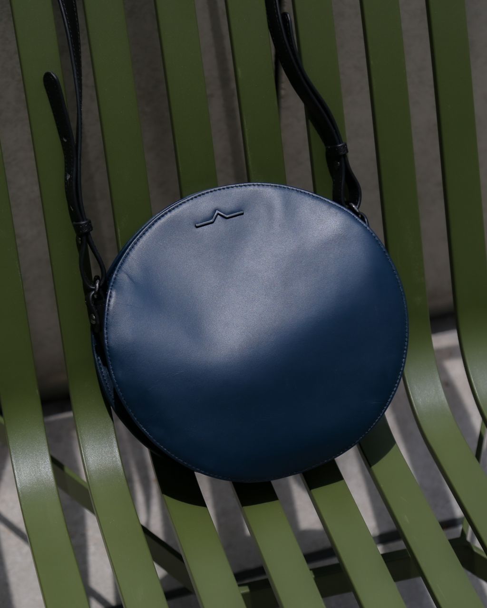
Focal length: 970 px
If you stretched a string from the spot at pixel (349, 513) straight to the embossed logo near (221, 216), how long would it be? A rough figure will do.
Answer: 22cm
quick q: the spot at pixel (209, 4) farther from cam than the embossed logo? Reply YES or NO.
Answer: YES
The spot at pixel (296, 274) is how far from the spot at pixel (209, 4)? A rough figure will do.
Answer: 29cm
What's the camera depth reading for the spot at pixel (349, 513)? A rough figure will do.
Answer: 67cm
What distance separates the spot at pixel (416, 326) from the camera? A rough figure will do.
Answer: 74cm
I want to know how far the spot at pixel (296, 274) is from the camera. A rough figure will do.
Answer: 65cm
